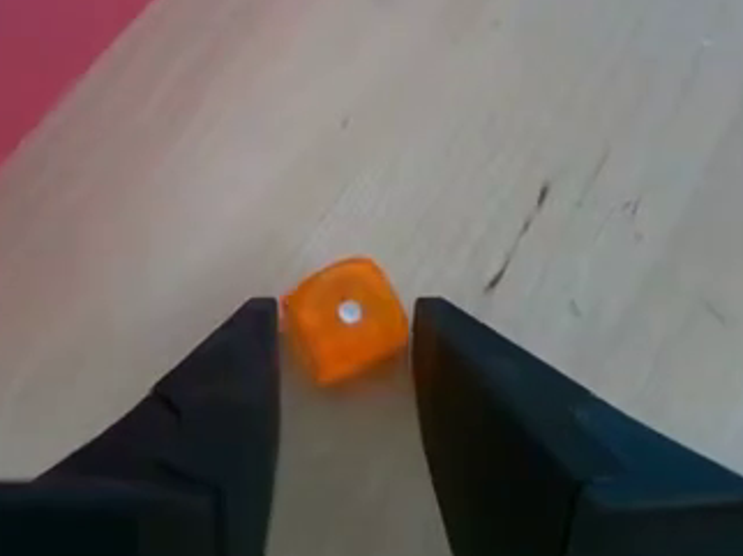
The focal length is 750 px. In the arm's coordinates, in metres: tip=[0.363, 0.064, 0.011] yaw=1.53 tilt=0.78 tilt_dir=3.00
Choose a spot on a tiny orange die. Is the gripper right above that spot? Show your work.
Tiny orange die: at (344, 321)
Where the gripper would land: (337, 332)
Gap right in the image: about 0.001 m
Gap up in the image: about 0.001 m
Image right, in the arm's axes = (cos(yaw), sin(yaw)) = (cos(1.53), sin(1.53)) = (0.041, 0.999)
Image up, in the arm's axes = (-sin(yaw), cos(yaw)) = (-0.999, 0.041)
Move = gap right * image right + gap up * image up = 0.001 * (0.041, 0.999) + 0.001 * (-0.999, 0.041) = (-0.001, 0.001) m
New position = tip + move = (0.363, 0.064) + (-0.001, 0.001) = (0.362, 0.065) m
Length of the move = sqrt((-0.001)^2 + 0.001^2) = 0.001 m
Lined up (within 0.02 m)? 0.001 < 0.02, so yes
